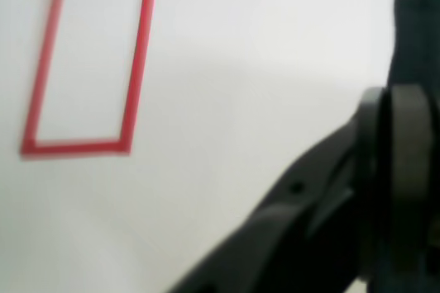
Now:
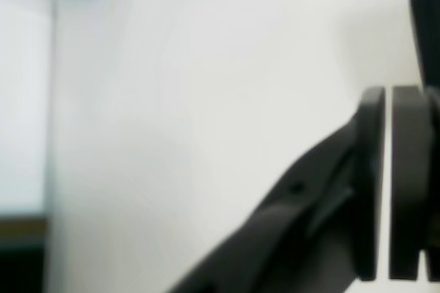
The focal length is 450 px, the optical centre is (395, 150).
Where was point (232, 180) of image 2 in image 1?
out of view
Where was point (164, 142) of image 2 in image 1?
out of view
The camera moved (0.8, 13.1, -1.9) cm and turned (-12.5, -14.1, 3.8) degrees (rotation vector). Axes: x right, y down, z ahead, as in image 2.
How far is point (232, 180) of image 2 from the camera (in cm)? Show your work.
In image 1: out of view, so can't triangulate
Depth by eye ≈ 31.0 cm
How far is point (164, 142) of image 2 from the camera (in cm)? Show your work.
In image 1: out of view, so can't triangulate
Depth by eye ≈ 34.0 cm
